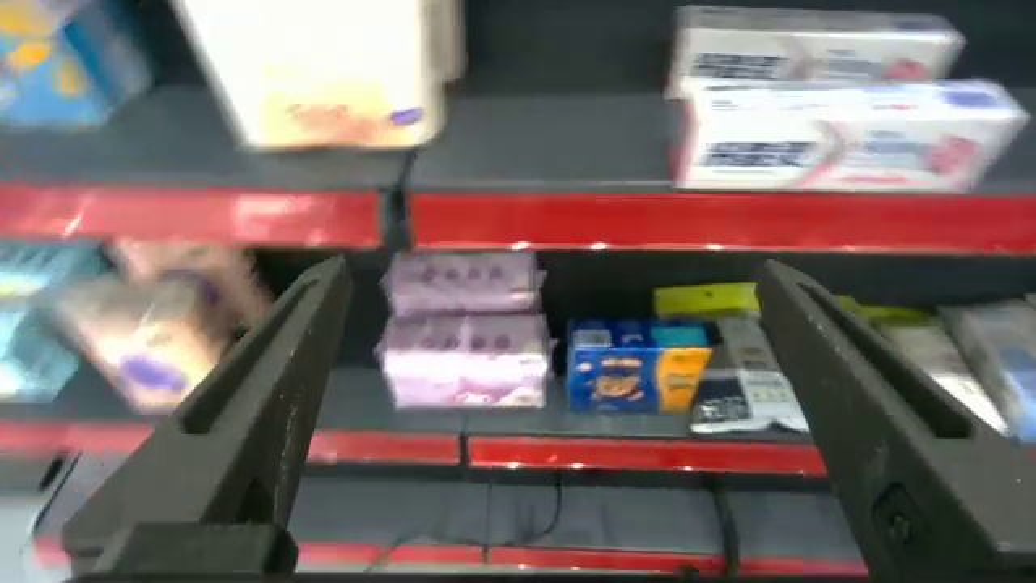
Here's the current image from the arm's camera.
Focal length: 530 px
Q1. I need the image direction: is the white toothpaste box @ (782, 136) up or down from the blue box @ (638, 358) in this shot?
A1. Up

Q2. Is the blue box @ (638, 358) narrow enough to be grasped by fingers that can open only to 73 mm?
A2. No

Q3. The white toothpaste box @ (782, 136) is fixed. To meet it, should the blue box @ (638, 358) go farther from the camera or closer to the camera? Reply with one of those two words.
A3. Closer

Q4. The camera is staying still. Which way should the white toothpaste box @ (782, 136) move so it's centred from side to side in the photo?
A4. Left

